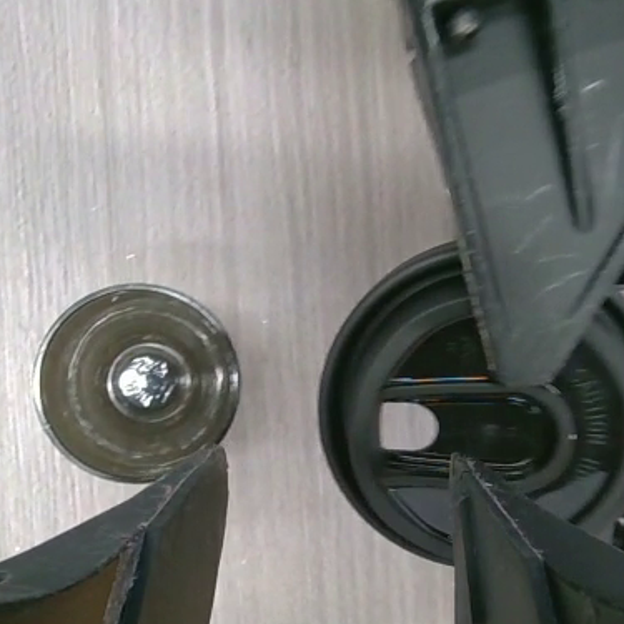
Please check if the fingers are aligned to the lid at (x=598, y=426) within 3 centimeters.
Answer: No
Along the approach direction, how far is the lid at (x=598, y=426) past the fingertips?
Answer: 1.3 centimeters
